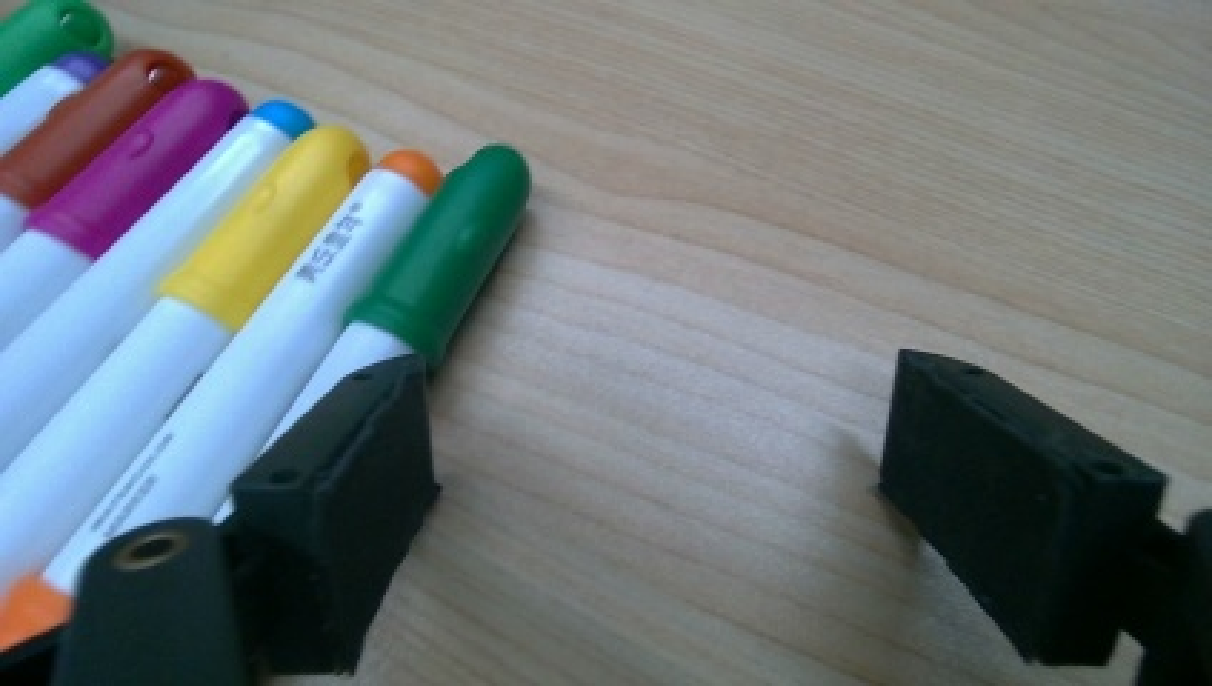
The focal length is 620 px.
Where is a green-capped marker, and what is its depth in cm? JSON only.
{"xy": [444, 250], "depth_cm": 10.8}
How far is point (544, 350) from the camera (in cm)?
11.6
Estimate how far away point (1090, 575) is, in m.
0.062
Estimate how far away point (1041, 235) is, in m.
0.130
